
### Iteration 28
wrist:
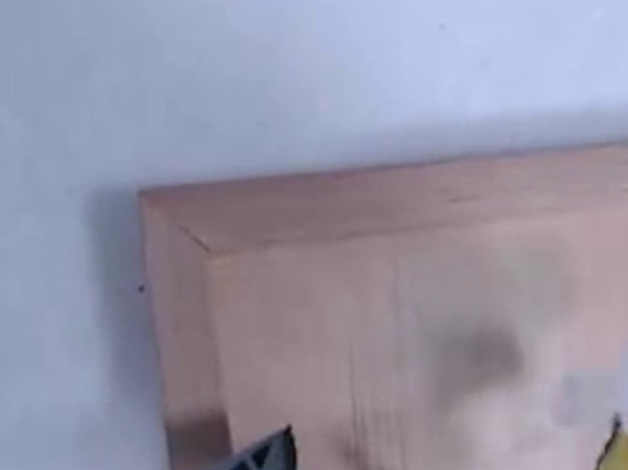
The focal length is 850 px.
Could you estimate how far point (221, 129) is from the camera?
The estimated depth of point (221, 129) from the camera is 5.4 inches.

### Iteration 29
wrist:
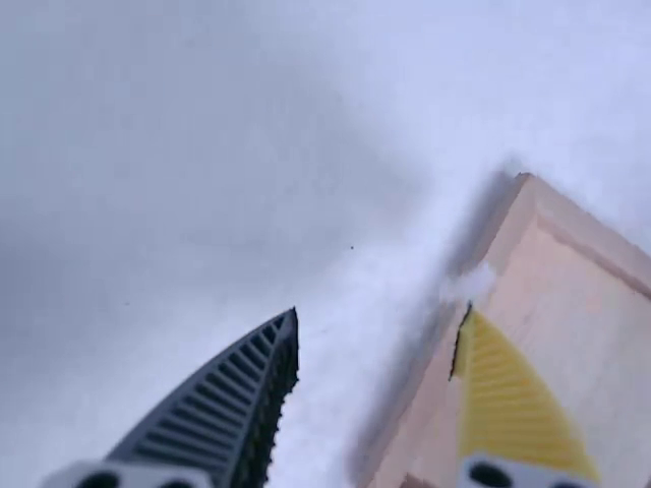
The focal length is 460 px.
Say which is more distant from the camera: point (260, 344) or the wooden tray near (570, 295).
Of the two, point (260, 344) and the wooden tray near (570, 295), the farther is the wooden tray near (570, 295).

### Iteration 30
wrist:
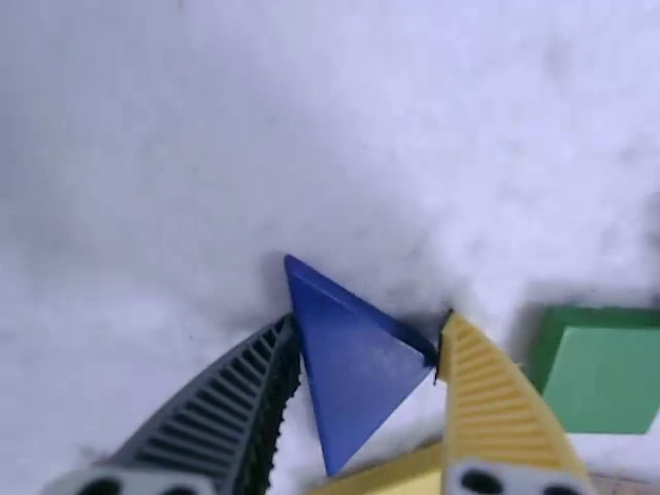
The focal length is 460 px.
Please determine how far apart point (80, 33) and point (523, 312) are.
The segment joining point (80, 33) and point (523, 312) has a length of 4.6 inches.
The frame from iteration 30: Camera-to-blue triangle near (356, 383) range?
The camera sees the blue triangle near (356, 383) at a depth of 4.7 inches.
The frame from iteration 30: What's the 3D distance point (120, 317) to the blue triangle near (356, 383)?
Point (120, 317) and the blue triangle near (356, 383) sit about 2.4 inches from each other.
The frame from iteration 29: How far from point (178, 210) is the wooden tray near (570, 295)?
A string stretched from the wooden tray near (570, 295) to point (178, 210) would measure 5.4 inches.
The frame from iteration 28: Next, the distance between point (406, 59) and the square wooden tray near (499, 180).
From point (406, 59) to the square wooden tray near (499, 180) it is 1.0 inches.
